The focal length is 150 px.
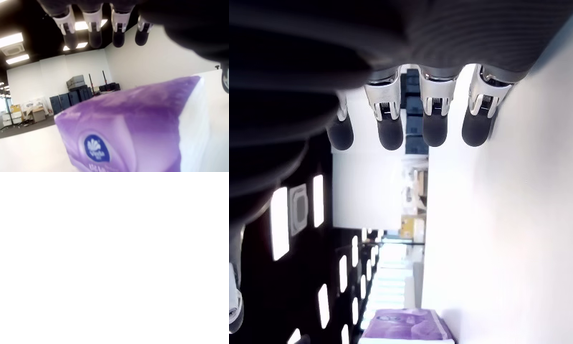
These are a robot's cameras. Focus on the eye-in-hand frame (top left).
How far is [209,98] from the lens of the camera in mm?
259

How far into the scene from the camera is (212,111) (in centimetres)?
19.1

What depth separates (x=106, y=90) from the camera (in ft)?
20.32

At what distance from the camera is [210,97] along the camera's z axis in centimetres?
26.5
